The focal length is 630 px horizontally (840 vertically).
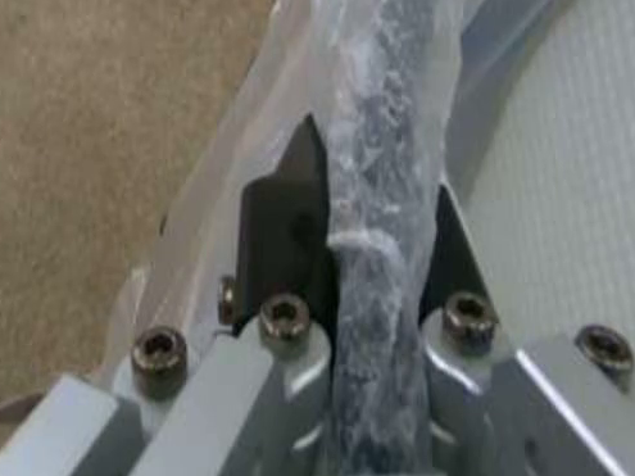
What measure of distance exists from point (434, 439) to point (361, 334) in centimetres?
1.6

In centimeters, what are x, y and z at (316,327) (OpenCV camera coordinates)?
(0.0, 1.0, 9.8)

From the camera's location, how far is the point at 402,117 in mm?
108

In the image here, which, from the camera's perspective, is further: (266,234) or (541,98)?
(541,98)

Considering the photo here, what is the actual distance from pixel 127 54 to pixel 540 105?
0.375 metres

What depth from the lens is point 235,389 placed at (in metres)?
0.081

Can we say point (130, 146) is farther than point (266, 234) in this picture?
Yes

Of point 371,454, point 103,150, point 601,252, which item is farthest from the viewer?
point 103,150

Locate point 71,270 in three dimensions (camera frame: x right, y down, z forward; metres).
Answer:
(-0.160, 0.015, 0.395)

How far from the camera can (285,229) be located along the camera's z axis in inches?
4.24

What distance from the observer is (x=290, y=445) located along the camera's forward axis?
0.092 metres

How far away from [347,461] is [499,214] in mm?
100

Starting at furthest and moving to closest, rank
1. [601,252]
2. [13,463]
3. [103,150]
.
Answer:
[103,150] > [601,252] > [13,463]

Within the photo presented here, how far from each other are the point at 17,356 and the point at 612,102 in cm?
33.8

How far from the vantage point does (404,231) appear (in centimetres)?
10.3

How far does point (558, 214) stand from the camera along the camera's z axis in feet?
0.552

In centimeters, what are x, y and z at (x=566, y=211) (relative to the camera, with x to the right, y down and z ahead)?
(6.5, -0.6, 16.7)

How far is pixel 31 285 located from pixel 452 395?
35.4 cm

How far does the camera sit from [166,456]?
7.2 centimetres

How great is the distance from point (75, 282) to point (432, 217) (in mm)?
336

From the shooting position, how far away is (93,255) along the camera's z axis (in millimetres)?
403

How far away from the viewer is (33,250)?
39.4 cm

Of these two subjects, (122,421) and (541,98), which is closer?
(122,421)
